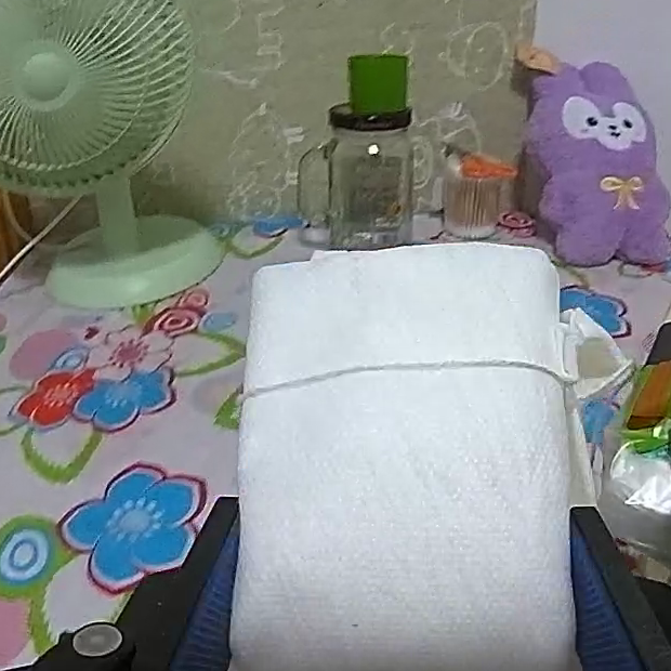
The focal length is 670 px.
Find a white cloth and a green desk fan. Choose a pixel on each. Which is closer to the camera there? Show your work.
White cloth: at (409, 428), depth ≈ 11.4 cm
Green desk fan: at (61, 52), depth ≈ 38.6 cm
Compare the depths: 11.4 < 38.6
Closer: white cloth
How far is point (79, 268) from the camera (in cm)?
55.8
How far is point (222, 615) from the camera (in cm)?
9.4
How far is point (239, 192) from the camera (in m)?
0.70
